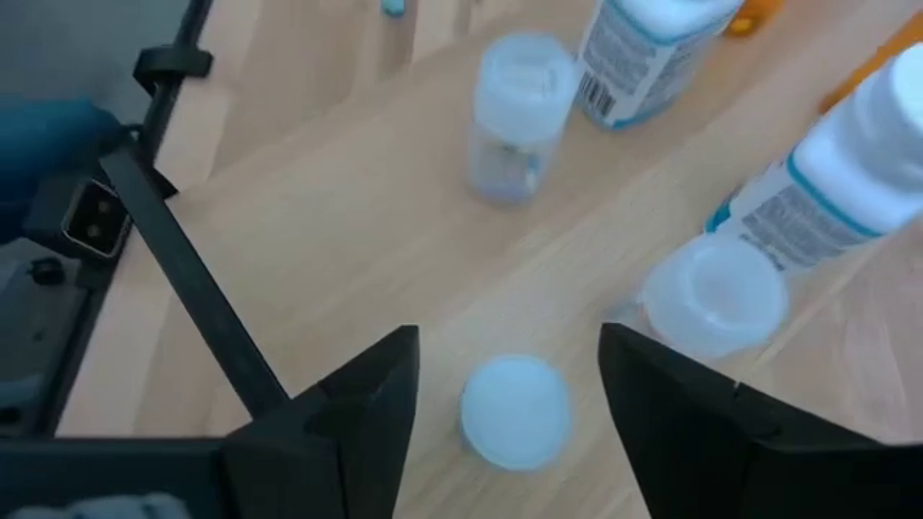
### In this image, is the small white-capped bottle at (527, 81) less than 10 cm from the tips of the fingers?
Yep.

